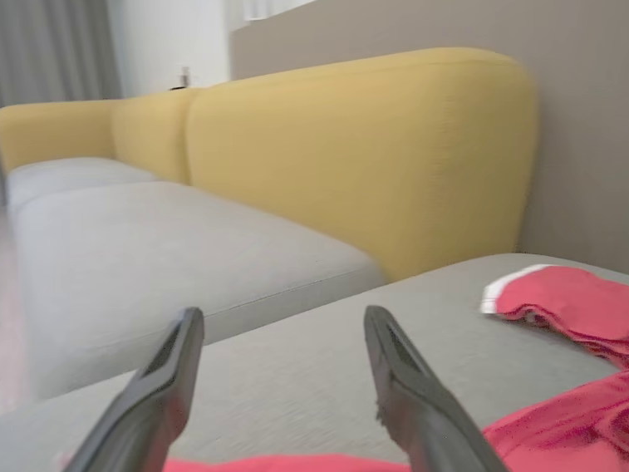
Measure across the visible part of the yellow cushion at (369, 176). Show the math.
True size ~ 43.5 cm
Endpoints: (351, 61), (385, 274)
Apparent size = sqrt((385 - 351)**2 + (274 - 61)**2) = 216 px
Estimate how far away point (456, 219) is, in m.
0.702
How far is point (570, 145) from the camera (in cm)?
74.5
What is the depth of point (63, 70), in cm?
296.4
